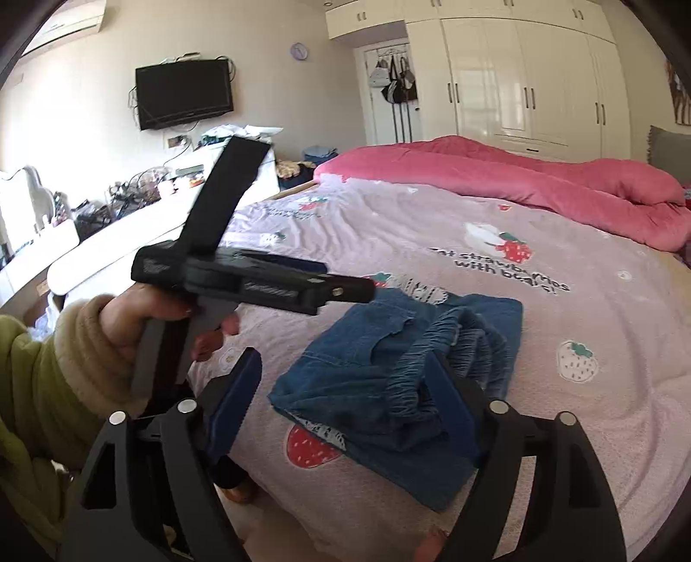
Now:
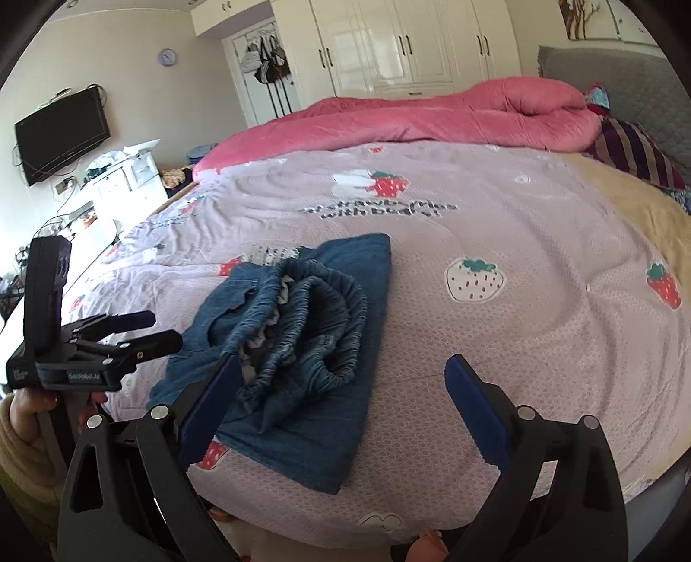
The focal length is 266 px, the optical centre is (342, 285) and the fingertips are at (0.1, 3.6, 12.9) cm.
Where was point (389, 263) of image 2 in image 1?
[520, 330]
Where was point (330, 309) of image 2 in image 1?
[479, 359]
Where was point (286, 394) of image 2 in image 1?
[441, 421]
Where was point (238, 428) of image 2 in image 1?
[377, 442]
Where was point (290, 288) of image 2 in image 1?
[460, 334]
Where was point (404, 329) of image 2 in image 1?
[522, 390]
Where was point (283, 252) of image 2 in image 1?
[432, 291]
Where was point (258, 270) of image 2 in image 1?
[415, 303]
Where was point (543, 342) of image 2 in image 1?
[613, 426]
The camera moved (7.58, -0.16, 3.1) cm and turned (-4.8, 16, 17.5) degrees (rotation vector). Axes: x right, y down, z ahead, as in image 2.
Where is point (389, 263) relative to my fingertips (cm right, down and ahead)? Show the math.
Same point in image 1: (520, 330)
Lens distortion: too large to triangulate
Depth by eye ~ 23.8 cm
Right of the camera = (x - centre x) * depth / focal length = (389 - 342) * 23.8 / 266 = 4.2 cm
Down from the camera = (y - centre y) * depth / focal length = (263 - 285) * 23.8 / 266 = -2.0 cm
Offset = (right, down, depth) - fingertips = (4.2, -2.0, 23.8) - (0.1, 3.6, 12.9) = (4.1, -5.6, 10.9) cm
Would closing now pinch that exact spot? no
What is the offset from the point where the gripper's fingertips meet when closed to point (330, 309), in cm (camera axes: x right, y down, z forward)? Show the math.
Same point in image 1: (479, 359)
Lens distortion: too large to triangulate
Depth by eye ~ 17.6 cm
Right of the camera = (x - centre x) * depth / focal length = (330 - 342) * 17.6 / 266 = -0.8 cm
Down from the camera = (y - centre y) * depth / focal length = (309 - 285) * 17.6 / 266 = 1.6 cm
Offset = (right, down, depth) - fingertips = (-0.8, 1.6, 17.6) - (0.1, 3.6, 12.9) = (-0.9, -2.0, 4.7) cm
Would closing now pinch that exact spot? no
